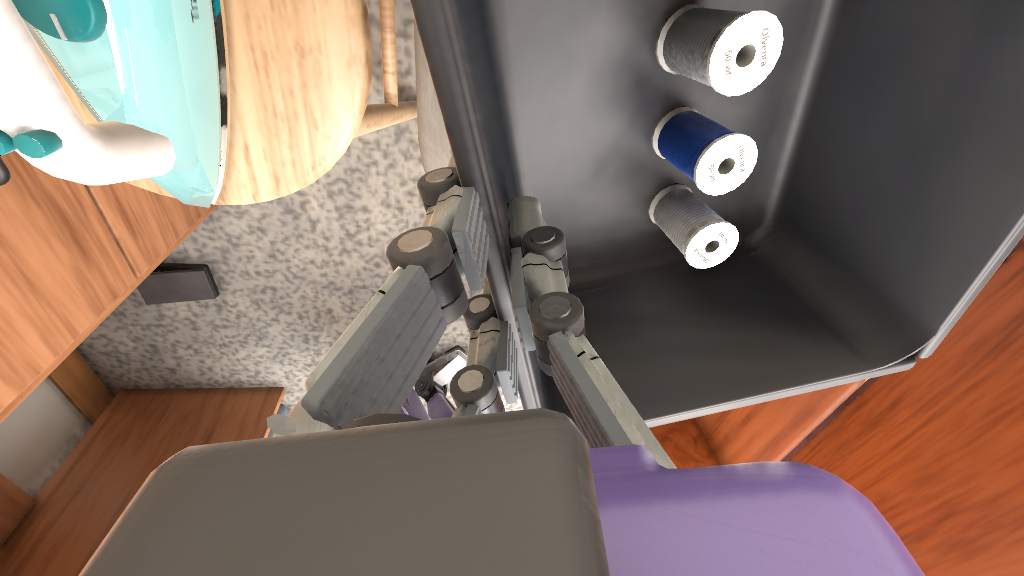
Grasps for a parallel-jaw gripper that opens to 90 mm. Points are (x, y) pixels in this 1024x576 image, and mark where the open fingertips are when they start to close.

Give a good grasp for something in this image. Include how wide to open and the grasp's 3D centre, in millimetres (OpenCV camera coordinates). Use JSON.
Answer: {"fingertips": [[661, 185], [730, 97]], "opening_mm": 50, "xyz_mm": [95, -75, 203]}

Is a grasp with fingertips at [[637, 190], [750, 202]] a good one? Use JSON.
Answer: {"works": false, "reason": "blocked"}

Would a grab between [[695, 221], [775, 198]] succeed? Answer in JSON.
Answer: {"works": false, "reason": "finger_hits_object"}

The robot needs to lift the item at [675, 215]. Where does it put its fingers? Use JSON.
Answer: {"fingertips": [[652, 247], [721, 186]]}

